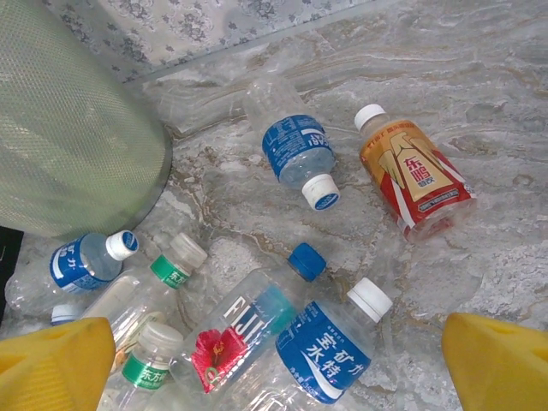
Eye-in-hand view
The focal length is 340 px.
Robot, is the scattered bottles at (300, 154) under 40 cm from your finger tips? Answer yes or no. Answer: Yes.
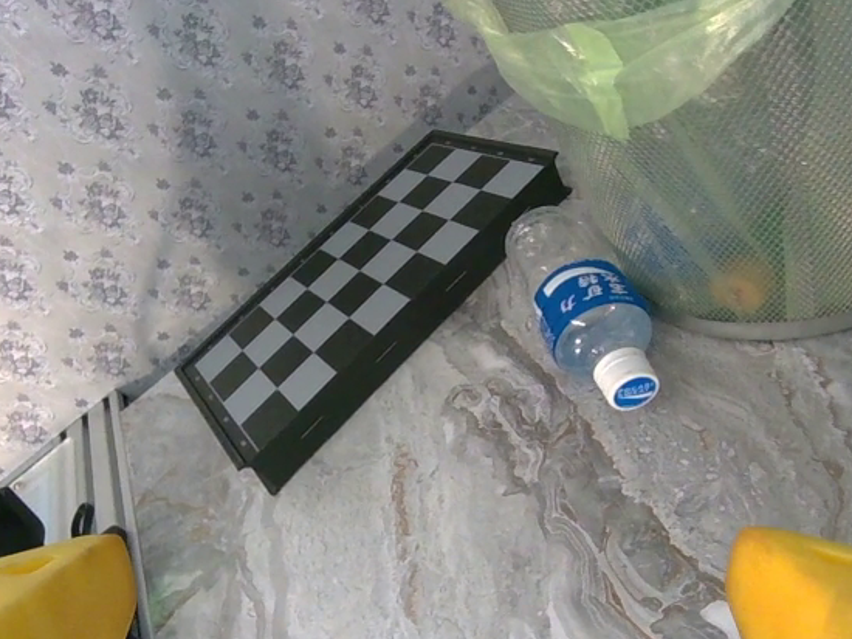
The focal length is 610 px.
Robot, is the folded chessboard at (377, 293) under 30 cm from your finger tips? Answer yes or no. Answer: No.
